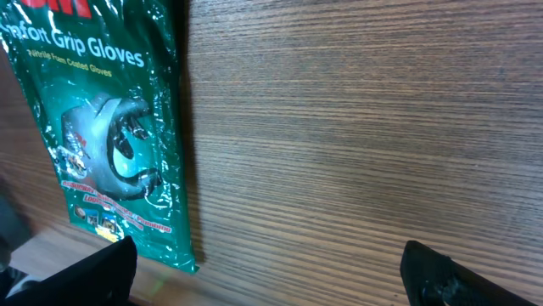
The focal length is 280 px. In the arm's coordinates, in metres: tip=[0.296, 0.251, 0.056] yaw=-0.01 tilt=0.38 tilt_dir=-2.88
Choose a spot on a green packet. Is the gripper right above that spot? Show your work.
Green packet: at (89, 48)
Where the gripper would land: (314, 157)
Gap right in the image ≈ -0.126 m
Gap up in the image ≈ 0.052 m
Image right, in the arm's axes = (cos(yaw), sin(yaw)) = (cos(-0.01), sin(-0.01)) = (1.000, -0.010)
Image up, in the arm's axes = (-sin(yaw), cos(yaw)) = (0.010, 1.000)
Move = gap right × image right + gap up × image up = -0.126 × (1.000, -0.010) + 0.052 × (0.010, 1.000) = (-0.125, 0.053) m
New position = tip + move = (0.296, 0.251) + (-0.125, 0.053) = (0.171, 0.304) m
Distance to move = √((-0.125)² + 0.053²) = 0.136 m
Lined up (within 0.02 m)? 0.136 ≥ 0.02, so no
